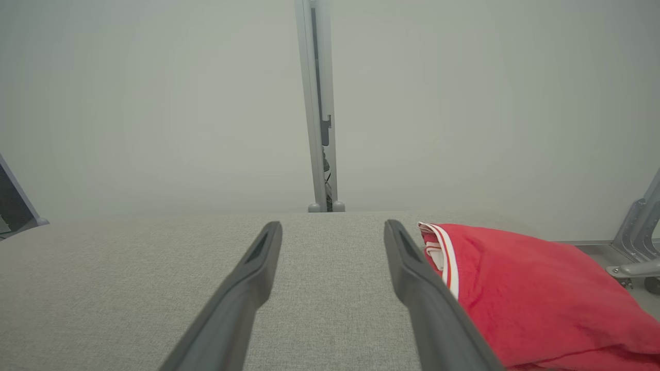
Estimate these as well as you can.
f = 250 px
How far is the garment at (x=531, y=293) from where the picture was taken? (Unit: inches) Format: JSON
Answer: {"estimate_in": 8.9}
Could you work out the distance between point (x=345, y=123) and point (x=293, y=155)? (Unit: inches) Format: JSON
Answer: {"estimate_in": 6.7}
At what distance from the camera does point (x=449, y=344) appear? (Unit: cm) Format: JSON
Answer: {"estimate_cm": 6.0}
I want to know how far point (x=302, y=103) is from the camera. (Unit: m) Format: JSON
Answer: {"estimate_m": 0.667}
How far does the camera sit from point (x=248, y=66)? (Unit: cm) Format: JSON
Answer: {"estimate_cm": 63.0}
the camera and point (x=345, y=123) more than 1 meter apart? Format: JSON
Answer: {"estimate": false}
